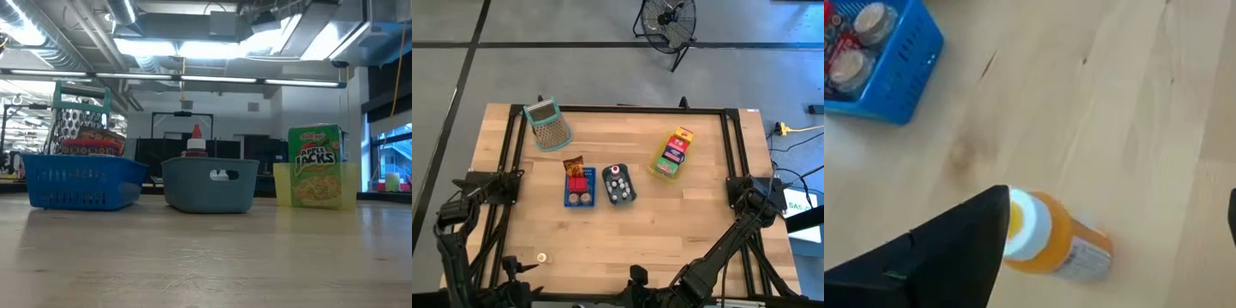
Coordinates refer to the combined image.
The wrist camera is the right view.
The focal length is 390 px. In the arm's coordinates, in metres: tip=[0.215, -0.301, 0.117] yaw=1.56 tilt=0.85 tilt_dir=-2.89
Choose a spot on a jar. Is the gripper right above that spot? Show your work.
Jar: at (1056, 240)
Where the gripper would land: (1164, 266)
Error right in the picture ≈ -0.037 m
Error up in the picture ≈ 0.003 m
Picture right, in the arm's axes = (cos(yaw), sin(yaw)) = (cos(1.56), sin(1.56)) = (0.011, 1.000)
Picture up, in the arm's axes = (-sin(yaw), cos(yaw)) = (-1.000, 0.011)
Move = error right × picture right + error up × picture up = -0.037 × (0.011, 1.000) + 0.003 × (-1.000, 0.011) = (-0.003, -0.037) m
Target = tip + move = (0.215, -0.301) + (-0.003, -0.037) = (0.212, -0.338) m
Distance to move = √((-0.003)² + (-0.037)²) = 0.037 m
Lined up (within 0.02 m)? 0.037 ≥ 0.02, so no
